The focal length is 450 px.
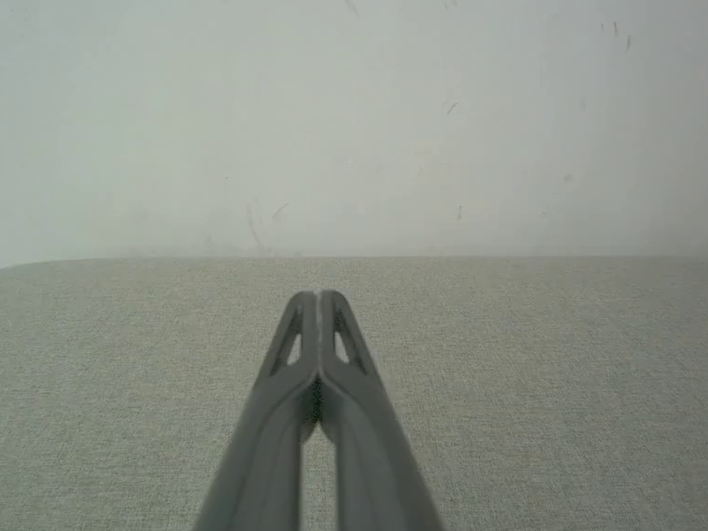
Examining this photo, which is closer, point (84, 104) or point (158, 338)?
point (158, 338)

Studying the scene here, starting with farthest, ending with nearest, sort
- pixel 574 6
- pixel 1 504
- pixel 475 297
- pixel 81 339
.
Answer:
pixel 574 6
pixel 475 297
pixel 81 339
pixel 1 504

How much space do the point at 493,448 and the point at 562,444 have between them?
0.04 meters

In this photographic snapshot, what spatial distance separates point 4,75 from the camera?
0.48m

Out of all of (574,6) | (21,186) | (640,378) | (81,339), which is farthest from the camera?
(21,186)

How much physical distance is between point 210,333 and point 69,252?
0.39m

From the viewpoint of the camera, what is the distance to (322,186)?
1.845 feet

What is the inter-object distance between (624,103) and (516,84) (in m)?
0.13

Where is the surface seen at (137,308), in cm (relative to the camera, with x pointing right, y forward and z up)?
(-17.7, 36.3, -3.5)

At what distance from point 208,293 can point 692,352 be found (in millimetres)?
370

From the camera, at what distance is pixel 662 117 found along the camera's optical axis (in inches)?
20.93

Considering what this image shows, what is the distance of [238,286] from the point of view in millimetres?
398

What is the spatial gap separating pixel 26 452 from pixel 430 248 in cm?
48.4

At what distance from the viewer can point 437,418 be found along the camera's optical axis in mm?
262

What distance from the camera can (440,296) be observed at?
0.39m

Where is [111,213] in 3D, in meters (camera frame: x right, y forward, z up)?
(-0.311, 0.569, 0.066)

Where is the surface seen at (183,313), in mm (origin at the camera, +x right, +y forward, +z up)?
(-137, 357, -39)

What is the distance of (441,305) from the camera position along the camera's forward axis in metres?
0.37

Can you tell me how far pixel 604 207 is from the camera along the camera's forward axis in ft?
1.93

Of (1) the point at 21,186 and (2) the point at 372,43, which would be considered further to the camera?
(1) the point at 21,186

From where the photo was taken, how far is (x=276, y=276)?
1.366 feet

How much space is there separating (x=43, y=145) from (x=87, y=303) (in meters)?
0.27

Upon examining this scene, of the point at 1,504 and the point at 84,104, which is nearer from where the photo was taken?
the point at 1,504
